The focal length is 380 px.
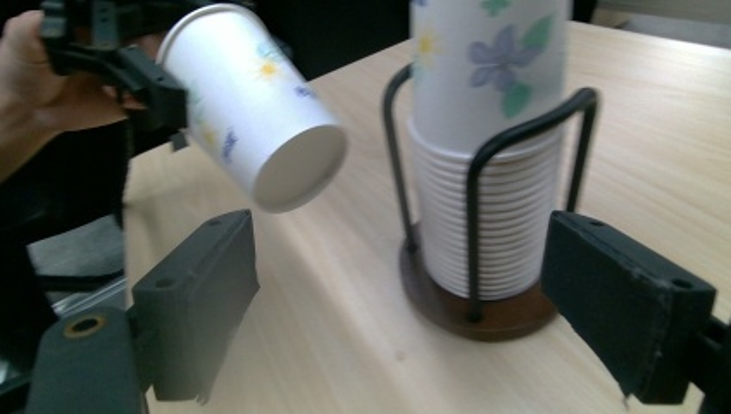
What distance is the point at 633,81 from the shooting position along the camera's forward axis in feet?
1.206

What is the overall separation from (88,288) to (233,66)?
1.371 metres

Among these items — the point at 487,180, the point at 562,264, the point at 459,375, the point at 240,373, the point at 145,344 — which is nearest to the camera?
the point at 145,344

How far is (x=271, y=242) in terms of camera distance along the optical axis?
30.4 cm

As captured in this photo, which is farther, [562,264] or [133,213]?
[133,213]

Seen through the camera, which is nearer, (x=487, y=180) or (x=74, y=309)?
(x=487, y=180)

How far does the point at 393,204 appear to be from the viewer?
1.008 ft

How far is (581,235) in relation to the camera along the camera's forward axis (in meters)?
0.081

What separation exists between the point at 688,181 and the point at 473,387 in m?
0.217

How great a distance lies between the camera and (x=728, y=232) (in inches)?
9.02

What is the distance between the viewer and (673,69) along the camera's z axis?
1.209ft

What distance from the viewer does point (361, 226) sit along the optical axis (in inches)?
11.65

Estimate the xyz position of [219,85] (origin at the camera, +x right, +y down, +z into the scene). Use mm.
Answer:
(-62, -52, 160)

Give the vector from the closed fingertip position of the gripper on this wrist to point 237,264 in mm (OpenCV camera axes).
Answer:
(-37, 6, -29)

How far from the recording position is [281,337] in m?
0.238

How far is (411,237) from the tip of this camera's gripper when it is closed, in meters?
0.135

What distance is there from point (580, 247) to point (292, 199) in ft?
0.439

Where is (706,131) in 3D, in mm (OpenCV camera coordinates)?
(272, -59, 297)

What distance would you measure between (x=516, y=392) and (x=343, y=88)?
40.2cm

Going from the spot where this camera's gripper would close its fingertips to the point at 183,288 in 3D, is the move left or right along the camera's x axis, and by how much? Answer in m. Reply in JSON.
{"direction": "left", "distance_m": 0.040}

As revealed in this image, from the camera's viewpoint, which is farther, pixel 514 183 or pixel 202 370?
pixel 514 183

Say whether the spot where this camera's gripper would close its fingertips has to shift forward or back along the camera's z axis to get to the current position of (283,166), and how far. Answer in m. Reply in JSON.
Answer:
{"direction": "forward", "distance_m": 0.051}

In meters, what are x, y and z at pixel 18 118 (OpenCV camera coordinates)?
(-0.225, -0.057, 0.242)

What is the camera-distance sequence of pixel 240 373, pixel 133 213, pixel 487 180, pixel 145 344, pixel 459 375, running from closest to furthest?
pixel 145 344
pixel 487 180
pixel 459 375
pixel 240 373
pixel 133 213

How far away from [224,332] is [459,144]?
0.378 ft

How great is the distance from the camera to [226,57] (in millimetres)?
162

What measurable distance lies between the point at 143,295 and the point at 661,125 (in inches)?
15.35
